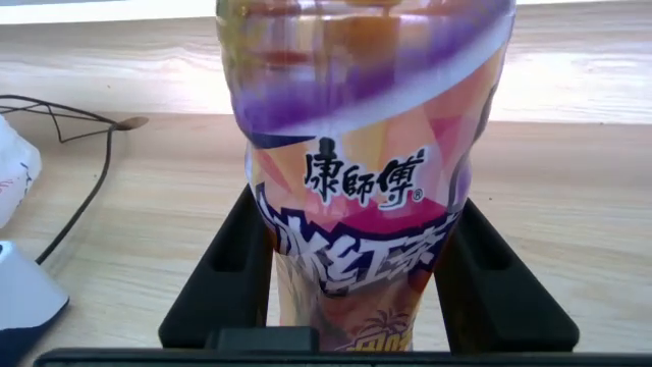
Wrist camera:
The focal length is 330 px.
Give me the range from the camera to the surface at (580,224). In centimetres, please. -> 27.4 cm
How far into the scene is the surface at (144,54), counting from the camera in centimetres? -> 47.3 cm
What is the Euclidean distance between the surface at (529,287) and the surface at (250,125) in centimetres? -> 7.0 cm
